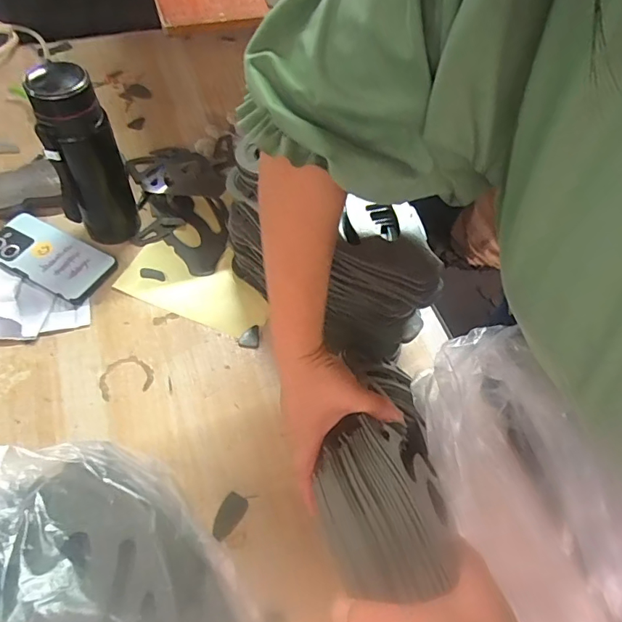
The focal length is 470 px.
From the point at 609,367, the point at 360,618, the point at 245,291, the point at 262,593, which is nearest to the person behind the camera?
the point at 609,367

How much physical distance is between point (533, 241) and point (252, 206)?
0.30 m

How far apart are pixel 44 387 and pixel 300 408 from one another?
0.32 metres

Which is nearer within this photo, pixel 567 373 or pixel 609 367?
pixel 609 367

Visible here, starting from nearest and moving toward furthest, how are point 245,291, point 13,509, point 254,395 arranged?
1. point 13,509
2. point 254,395
3. point 245,291

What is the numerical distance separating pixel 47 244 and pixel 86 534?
16.44 inches

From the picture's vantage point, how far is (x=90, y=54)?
913 mm

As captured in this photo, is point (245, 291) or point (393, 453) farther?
point (245, 291)

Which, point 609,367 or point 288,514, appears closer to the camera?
point 609,367

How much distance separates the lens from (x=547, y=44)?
206mm

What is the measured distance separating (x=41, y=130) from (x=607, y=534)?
0.67m

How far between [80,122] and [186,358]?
28.6 cm

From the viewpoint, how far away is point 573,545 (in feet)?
1.38

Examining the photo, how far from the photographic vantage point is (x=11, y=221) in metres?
0.64

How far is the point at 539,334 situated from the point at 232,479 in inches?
13.12

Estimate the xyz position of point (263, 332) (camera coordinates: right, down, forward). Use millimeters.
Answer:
(-60, 26, 581)

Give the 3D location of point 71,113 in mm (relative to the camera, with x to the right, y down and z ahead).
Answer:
(-251, -207, 478)

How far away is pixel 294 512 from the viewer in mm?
468

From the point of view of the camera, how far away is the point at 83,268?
0.60 meters

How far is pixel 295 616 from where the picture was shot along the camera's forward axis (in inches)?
16.77

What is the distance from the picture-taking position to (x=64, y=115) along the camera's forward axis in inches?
18.79

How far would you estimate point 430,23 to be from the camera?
231 mm

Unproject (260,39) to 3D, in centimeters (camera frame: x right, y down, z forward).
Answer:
(-3.4, -18.5, 31.2)
